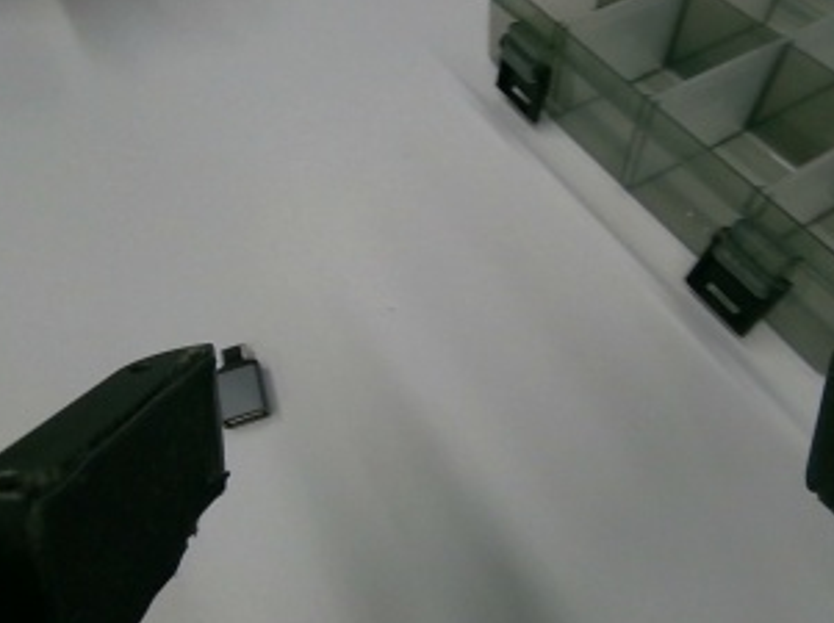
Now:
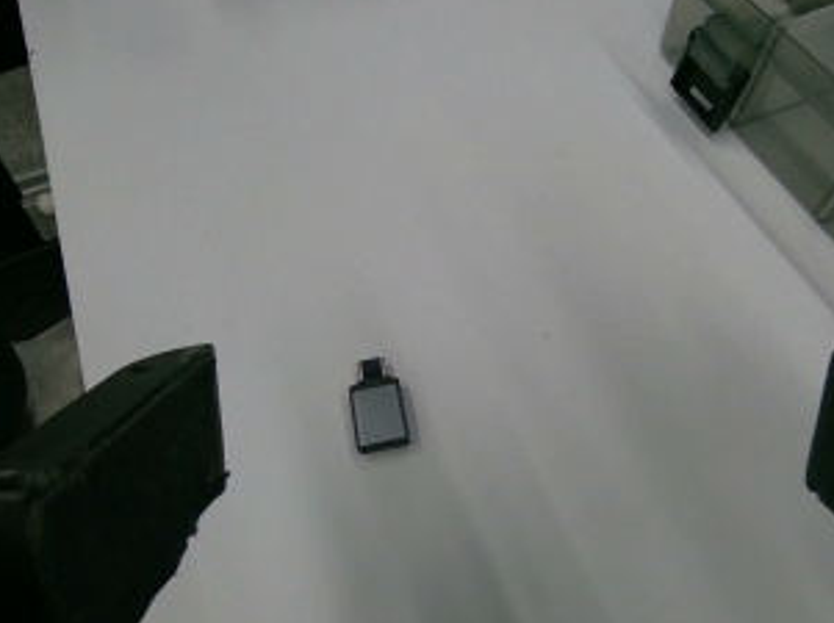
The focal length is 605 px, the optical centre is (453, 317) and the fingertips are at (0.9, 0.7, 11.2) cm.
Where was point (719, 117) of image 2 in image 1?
[534, 109]
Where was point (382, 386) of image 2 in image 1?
[242, 368]
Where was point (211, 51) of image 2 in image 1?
[84, 91]
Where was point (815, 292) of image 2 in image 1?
[626, 248]
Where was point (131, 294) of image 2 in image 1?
[11, 317]
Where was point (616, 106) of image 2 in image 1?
[452, 109]
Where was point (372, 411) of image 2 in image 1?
[234, 389]
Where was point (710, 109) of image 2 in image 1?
[529, 103]
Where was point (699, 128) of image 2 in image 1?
[524, 121]
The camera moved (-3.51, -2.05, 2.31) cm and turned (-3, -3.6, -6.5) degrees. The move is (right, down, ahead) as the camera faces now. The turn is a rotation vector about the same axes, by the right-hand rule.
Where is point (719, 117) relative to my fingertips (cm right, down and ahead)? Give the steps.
In image 1: (534, 109)
Lens distortion: small
Corrected for the turn = (534, 109) rotated by (3, 3.6, 6.5) degrees = (601, 83)
Shift in x = 601 - 719 = -118 px
Pixels from centre = 601 - 453 = 148 px
Depth = (focal length * move right - pixels from centre * move ahead) / shift = (605 * (-3.51) - 148 * 2.31) / (-118) = (-2123.55 - 341.88) / (-118) = -2465.43 / (-118) = 20.9 cm
Right of the camera = (x - centre x) * depth / focal length = (719 - 453) * 20.9 / 605 = 9.2 cm
Down from the camera = (y - centre y) * depth / focal length = (117 - 317) * 20.9 / 605 = -6.9 cm
From the fingertips = (right, down, depth) - fingertips = (9.2, -6.9, 20.9) - (0.9, 0.7, 11.2) = (8.3, -7.6, 9.7) cm
Between the fingers? no
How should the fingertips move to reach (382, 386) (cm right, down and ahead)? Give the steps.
In image 1: (242, 368)
Lens distortion: small
Corrected for the turn = (242, 368) rotated by (3, 3.6, 6.5) degrees = (282, 314)
Shift in x = 282 - 382 = -100 px
Pixels from centre = 282 - 453 = -171 px
Depth = (focal length * move right - pixels from centre * move ahead) / shift = (605 * (-3.51) - (-171) * 2.31) / (-100) = (-2123.55 - (-395.01)) / (-100) = -1728.54 / (-100) = 17.3 cm
Right of the camera = (x - centre x) * depth / focal length = (382 - 453) * 17.3 / 605 = -2.0 cm
Down from the camera = (y - centre y) * depth / focal length = (386 - 317) * 17.3 / 605 = 2.0 cm
From the fingertips = (right, down, depth) - fingertips = (-2.0, 2.0, 17.3) - (0.9, 0.7, 11.2) = (-2.9, 1.3, 6.1) cm
Between the fingers? no
